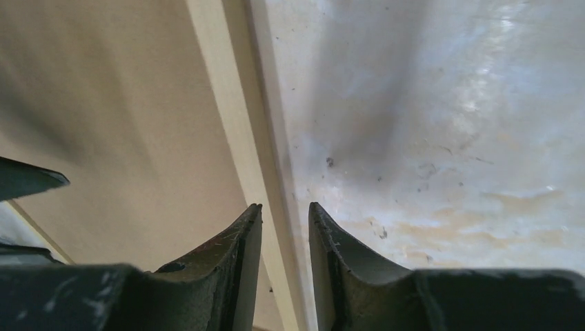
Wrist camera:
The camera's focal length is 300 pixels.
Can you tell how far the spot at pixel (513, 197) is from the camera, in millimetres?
Approximately 129 mm.
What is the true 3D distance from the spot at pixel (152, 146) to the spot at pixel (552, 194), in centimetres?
About 20.7 cm, straight-line.
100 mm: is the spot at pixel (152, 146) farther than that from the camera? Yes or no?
yes
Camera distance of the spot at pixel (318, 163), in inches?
Looks like 6.1 in.
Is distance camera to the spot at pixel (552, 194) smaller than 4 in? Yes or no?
no
